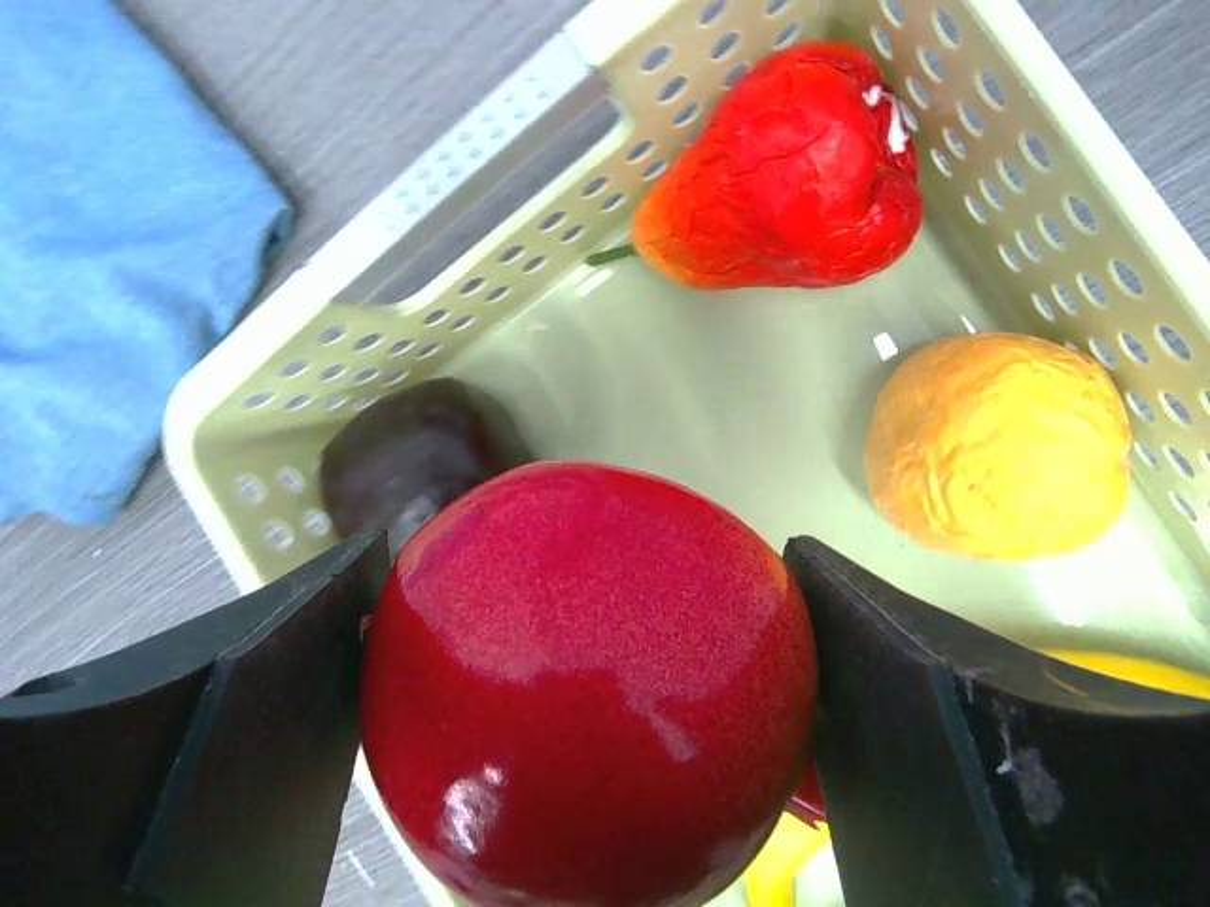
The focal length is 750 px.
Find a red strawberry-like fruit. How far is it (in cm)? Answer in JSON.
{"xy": [785, 174], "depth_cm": 16.5}
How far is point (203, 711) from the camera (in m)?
0.08
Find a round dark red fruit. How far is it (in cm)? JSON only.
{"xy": [590, 683], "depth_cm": 9.6}
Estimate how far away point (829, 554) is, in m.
0.13
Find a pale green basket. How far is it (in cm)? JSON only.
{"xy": [475, 171], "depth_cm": 16.2}
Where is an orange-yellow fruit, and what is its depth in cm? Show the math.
Pixel: (997, 444)
Edges: (993, 560), (1003, 333)
Size in pixels = sqrt((1003 - 993)**2 + (560 - 333)**2) = 227 px
Actual size ~ 5.1 cm
Distance = focal length * actual size / size in pixels = 750 * 5.1 / 227 = 16.9 cm
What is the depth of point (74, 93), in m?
0.26
